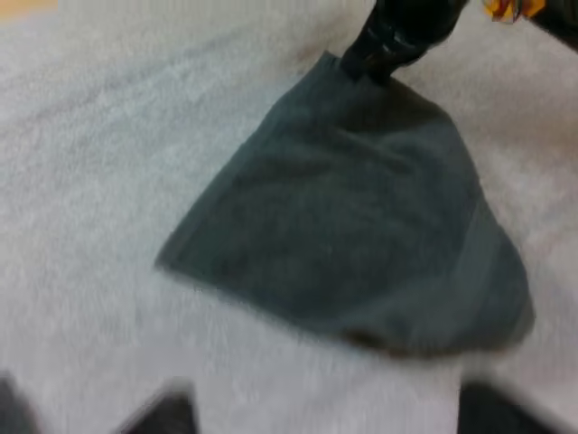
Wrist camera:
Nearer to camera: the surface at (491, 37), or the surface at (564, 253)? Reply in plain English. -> The surface at (564, 253), by the look of it.
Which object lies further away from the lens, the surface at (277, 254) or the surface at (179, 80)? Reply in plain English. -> the surface at (179, 80)
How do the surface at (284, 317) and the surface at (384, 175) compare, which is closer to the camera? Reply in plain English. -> It looks like the surface at (284, 317) is nearer.
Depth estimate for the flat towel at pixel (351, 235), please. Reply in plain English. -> It's roughly 40.9 cm from the lens.
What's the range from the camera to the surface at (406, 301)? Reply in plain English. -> Approximately 37.3 cm.
